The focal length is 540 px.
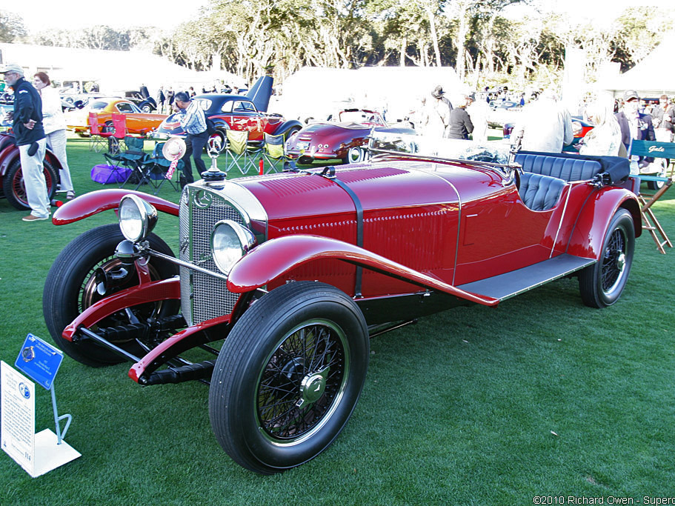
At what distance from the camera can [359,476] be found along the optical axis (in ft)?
8.19

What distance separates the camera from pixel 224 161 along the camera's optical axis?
42.5ft

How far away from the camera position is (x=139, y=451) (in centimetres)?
261

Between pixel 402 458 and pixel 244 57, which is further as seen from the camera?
pixel 244 57

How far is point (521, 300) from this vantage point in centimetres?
492

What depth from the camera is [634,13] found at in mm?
48309

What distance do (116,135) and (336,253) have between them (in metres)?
12.3

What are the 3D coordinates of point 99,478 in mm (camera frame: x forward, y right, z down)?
(2405, -1063, 1007)

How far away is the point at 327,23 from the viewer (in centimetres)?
3962

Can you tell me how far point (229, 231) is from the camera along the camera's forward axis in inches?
104

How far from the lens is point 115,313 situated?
3.22m

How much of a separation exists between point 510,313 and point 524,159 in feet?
6.19

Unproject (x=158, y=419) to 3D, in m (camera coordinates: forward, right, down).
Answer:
(2.88, -0.96, 0.89)

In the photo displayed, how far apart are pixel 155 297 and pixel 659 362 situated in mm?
3381

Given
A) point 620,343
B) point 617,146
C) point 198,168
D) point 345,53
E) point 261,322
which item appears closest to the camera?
point 261,322

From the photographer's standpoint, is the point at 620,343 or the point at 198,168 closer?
the point at 620,343

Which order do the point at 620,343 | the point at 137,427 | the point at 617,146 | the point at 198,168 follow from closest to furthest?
the point at 137,427
the point at 620,343
the point at 617,146
the point at 198,168

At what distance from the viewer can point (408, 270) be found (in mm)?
2850

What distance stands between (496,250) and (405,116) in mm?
21493

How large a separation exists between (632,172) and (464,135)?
9.94 feet

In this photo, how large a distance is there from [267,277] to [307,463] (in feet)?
3.20

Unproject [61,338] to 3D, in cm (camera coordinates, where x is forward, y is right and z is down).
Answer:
(314, -161, 50)
